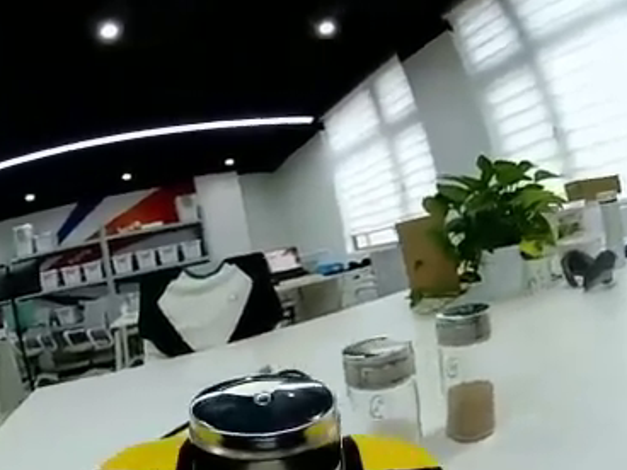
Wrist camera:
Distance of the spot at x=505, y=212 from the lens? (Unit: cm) Somewhere near 78 cm.
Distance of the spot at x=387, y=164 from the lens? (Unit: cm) About 358 cm.
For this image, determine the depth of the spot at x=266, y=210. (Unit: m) Maybe 5.51 m.
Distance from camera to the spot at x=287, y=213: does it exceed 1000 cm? no
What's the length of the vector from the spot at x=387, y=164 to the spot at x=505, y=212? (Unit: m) Somewhere around 2.89 m.
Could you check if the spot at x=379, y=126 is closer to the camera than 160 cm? no
